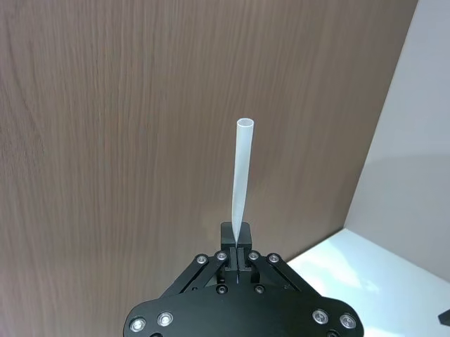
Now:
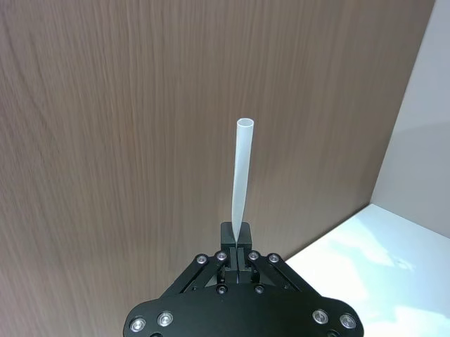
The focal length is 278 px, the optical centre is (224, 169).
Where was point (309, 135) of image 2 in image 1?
[285, 156]
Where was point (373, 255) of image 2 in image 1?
[342, 277]
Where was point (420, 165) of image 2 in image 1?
[389, 193]
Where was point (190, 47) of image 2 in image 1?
[177, 67]
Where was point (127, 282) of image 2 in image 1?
[98, 288]
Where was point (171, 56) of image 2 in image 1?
[158, 73]
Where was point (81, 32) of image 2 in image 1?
[77, 45]
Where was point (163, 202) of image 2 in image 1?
[140, 210]
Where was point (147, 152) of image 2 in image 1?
[129, 160]
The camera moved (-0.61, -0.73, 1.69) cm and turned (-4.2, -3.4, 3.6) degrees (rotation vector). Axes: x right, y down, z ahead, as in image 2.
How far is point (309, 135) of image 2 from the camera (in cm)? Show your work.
In image 1: (285, 156)
Lens distortion: small
With the camera's turn undone = (285, 156) rotated by (4.2, 3.4, -3.6) degrees = (301, 131)
Shift in x = 301 − 309 = -8 px, too small to triangulate
Depth ≈ 41.0 cm
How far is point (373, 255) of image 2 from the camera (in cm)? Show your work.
In image 1: (342, 277)
Lens distortion: small
With the camera's turn undone = (342, 277) rotated by (4.2, 3.4, -3.6) degrees = (365, 249)
Shift in x = 365 − 373 = -8 px, too small to triangulate
Depth ≈ 55.4 cm
